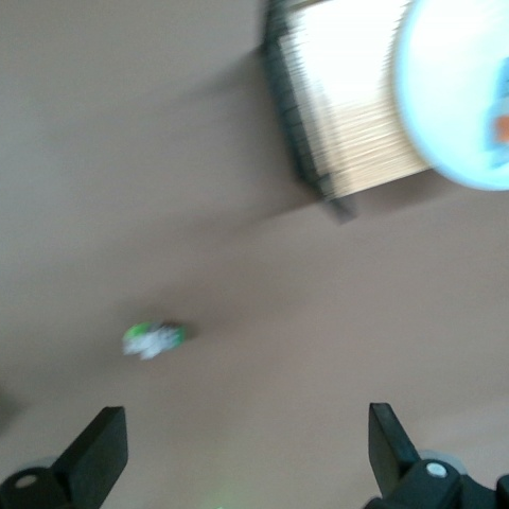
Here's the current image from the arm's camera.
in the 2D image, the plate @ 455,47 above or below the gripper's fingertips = above
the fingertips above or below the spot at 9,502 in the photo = above
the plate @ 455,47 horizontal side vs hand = right
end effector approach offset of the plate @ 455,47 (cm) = 16.2
